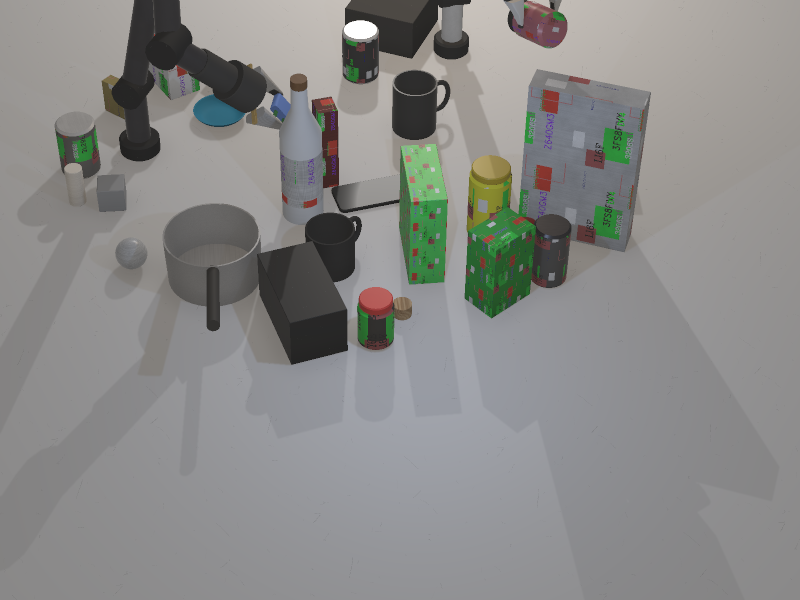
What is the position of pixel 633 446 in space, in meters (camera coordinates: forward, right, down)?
(2.671, 0.375, 0.235)

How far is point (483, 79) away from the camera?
3399 millimetres

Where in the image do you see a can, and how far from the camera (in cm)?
(551,250), 287.6 cm

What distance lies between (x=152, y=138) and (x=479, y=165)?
66.2 centimetres

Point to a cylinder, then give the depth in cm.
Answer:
(402,308), 286.3 cm

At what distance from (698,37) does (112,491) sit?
5.447 ft

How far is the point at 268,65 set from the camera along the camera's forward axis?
11.238 ft

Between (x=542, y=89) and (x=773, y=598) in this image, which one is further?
(x=542, y=89)

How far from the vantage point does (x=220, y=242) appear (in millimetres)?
3010

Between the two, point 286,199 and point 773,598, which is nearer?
point 773,598

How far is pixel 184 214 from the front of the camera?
9.650 ft

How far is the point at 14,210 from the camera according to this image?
3.079m

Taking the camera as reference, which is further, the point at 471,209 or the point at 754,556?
the point at 471,209

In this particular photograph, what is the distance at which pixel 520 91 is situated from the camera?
3370mm

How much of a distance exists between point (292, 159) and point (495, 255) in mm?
429

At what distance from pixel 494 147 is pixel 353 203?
0.327 metres

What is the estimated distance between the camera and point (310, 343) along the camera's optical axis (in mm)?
2776

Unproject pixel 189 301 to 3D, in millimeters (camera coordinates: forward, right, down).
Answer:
(2901, -367, 3)

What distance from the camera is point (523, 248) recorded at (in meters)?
2.832
